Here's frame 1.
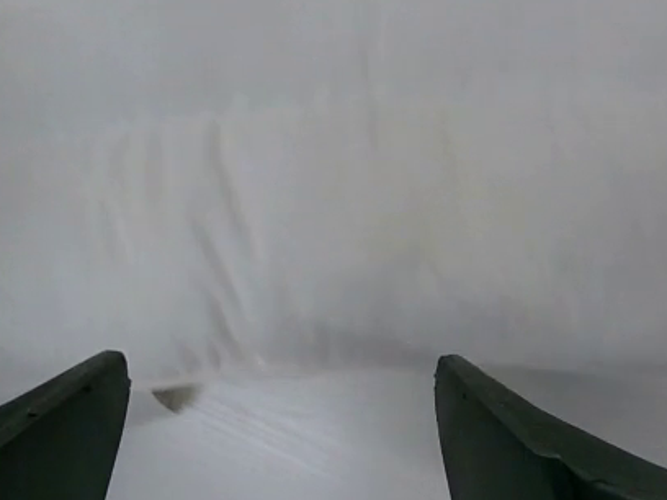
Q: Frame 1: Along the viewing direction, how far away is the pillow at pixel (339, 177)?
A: 25.5cm
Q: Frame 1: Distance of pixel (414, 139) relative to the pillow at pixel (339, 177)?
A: 3.3cm
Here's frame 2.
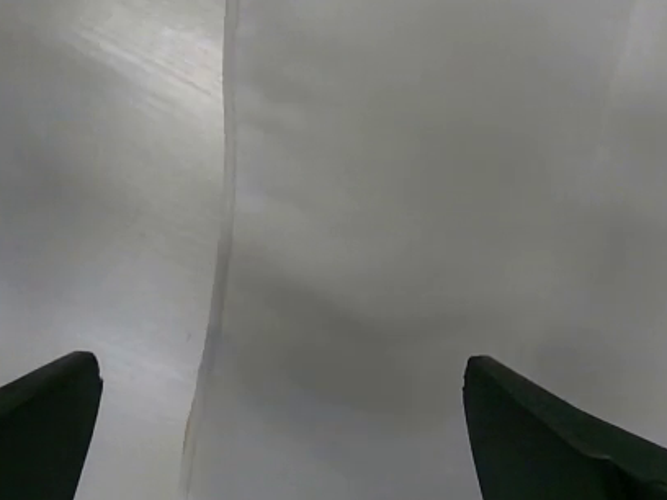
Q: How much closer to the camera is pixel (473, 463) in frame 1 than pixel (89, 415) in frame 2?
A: 2.3cm
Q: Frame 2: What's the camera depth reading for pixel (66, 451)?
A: 12.2cm
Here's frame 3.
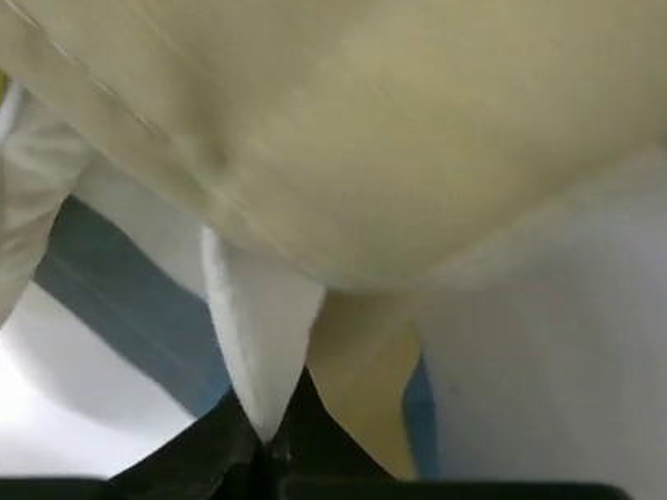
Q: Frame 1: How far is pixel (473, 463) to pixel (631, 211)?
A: 14.8cm
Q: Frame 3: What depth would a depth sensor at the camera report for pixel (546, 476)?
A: 21.9cm
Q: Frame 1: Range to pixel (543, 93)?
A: 23.1cm
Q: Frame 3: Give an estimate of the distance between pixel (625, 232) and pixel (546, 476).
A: 8.9cm
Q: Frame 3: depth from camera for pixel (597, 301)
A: 19.7cm
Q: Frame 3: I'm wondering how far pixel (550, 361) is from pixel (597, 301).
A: 2.5cm
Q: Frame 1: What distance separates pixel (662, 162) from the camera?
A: 22.2cm
